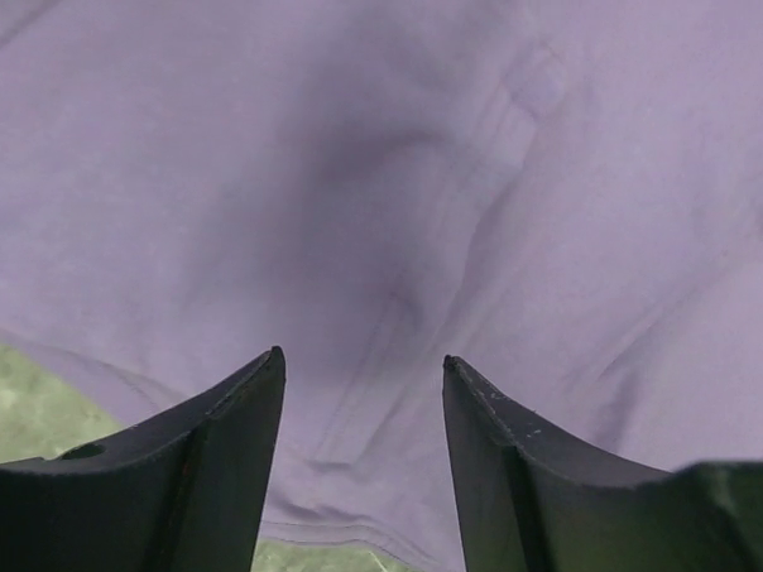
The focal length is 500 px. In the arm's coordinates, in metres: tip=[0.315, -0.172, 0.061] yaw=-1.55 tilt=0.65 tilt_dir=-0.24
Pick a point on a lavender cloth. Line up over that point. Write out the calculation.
Lavender cloth: pixel (531, 188)
Spot straight below the gripper: (344, 318)
Error right in the image ≈ 0.076 m
Error up in the image ≈ 0.051 m
Image right, in the arm's axes = (cos(yaw), sin(yaw)) = (cos(-1.55), sin(-1.55)) = (0.021, -1.000)
Image up, in the arm's axes = (-sin(yaw), cos(yaw)) = (1.000, 0.021)
Move = error right · image right + error up · image up = 0.076 · (0.021, -1.000) + 0.051 · (1.000, 0.021) = (0.053, -0.075) m
Goal = tip + move = (0.315, -0.172) + (0.053, -0.075) = (0.368, -0.247) m
Distance to move = √(0.053² + (-0.075)²) = 0.092 m
Lined up before moving (within 0.02 m)? 0.092 ≥ 0.02, so no
